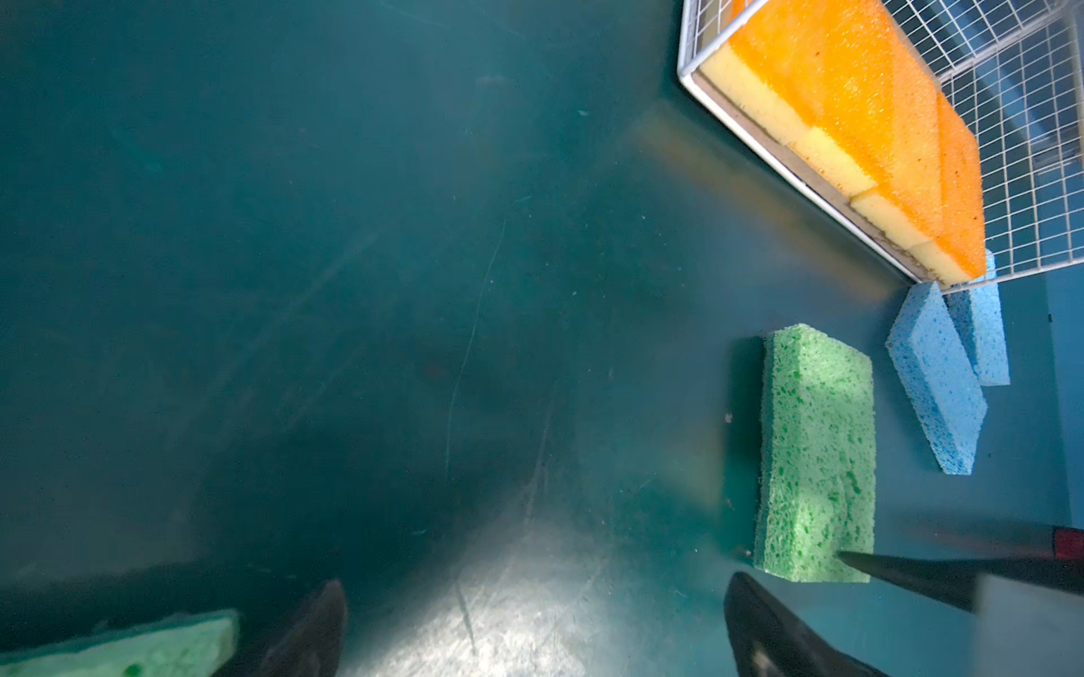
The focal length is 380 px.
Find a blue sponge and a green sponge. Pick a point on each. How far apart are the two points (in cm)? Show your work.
Blue sponge: at (923, 344), depth: about 26.4 cm
Green sponge: at (814, 520), depth: about 17.5 cm
Difference in the image plane: about 16.4 cm
Depth difference = 26.4 - 17.5 = 8.9 cm
Straight-line distance = sqrt(difference in the image plane^2 + depth difference^2) = sqrt(16.4^2 + 8.9^2) = 18.7 cm
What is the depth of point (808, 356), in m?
0.186
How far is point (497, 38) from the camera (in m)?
0.145
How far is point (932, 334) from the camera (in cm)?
27.3
